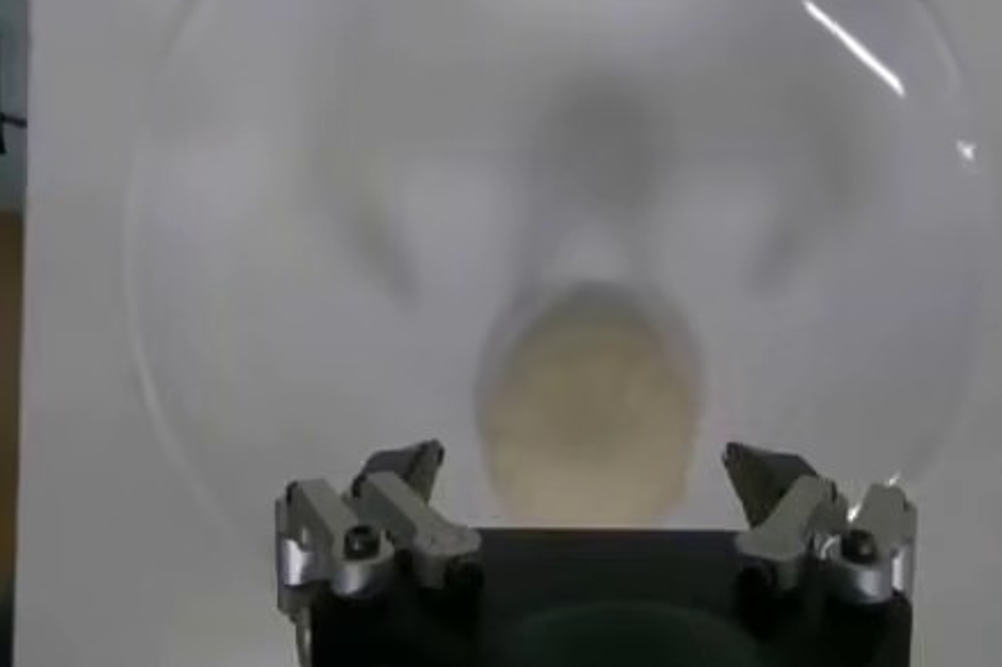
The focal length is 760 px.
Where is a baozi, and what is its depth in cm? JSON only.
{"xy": [588, 409], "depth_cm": 29.4}
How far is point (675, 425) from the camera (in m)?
0.297
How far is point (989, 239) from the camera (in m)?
0.301
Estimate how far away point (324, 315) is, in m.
0.285
